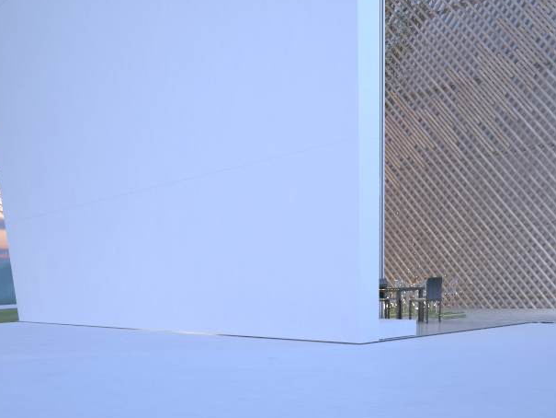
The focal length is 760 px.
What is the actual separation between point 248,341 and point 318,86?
6.33ft

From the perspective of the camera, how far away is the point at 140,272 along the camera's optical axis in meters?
8.52

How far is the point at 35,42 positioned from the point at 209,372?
694cm

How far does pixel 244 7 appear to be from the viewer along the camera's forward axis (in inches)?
272

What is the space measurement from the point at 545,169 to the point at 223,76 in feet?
12.7

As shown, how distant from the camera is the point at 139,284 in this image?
8.55 m

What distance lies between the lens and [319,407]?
313 cm

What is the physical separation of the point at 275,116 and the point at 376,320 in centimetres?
179

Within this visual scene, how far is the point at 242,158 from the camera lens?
22.8 feet

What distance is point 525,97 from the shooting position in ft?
30.6

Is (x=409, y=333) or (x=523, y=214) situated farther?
(x=523, y=214)

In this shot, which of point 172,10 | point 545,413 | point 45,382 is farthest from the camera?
point 172,10

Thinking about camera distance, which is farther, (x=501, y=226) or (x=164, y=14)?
(x=501, y=226)

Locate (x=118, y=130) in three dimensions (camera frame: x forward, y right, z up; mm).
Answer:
(8768, -1652, 739)

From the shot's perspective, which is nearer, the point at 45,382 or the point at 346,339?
the point at 45,382

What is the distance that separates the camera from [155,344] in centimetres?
657

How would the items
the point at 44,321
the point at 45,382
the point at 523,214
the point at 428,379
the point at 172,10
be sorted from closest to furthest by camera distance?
the point at 428,379, the point at 45,382, the point at 172,10, the point at 523,214, the point at 44,321

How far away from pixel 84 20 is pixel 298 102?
3777 millimetres

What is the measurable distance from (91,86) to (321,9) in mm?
3809

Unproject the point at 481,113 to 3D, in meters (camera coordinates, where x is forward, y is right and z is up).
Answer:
(9.71, 2.29, 0.97)

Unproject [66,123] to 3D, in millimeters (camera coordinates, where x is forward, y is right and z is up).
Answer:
(9826, -2441, 896)

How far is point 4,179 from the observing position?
11730mm

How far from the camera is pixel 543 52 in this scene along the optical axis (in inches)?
363
